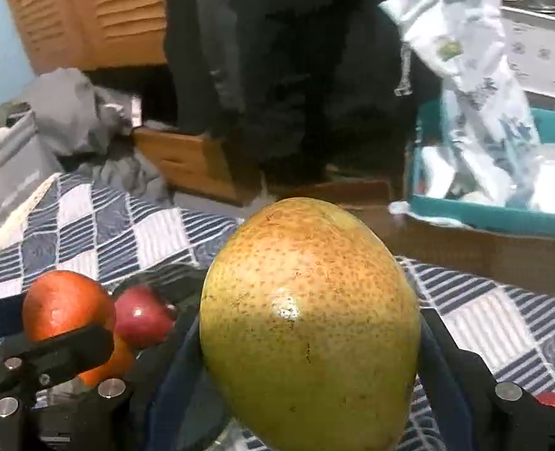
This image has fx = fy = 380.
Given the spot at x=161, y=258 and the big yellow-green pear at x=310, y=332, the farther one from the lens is the spot at x=161, y=258.
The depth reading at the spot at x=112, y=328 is 16.3 centimeters.
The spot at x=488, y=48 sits 49.3 centimeters from the camera.
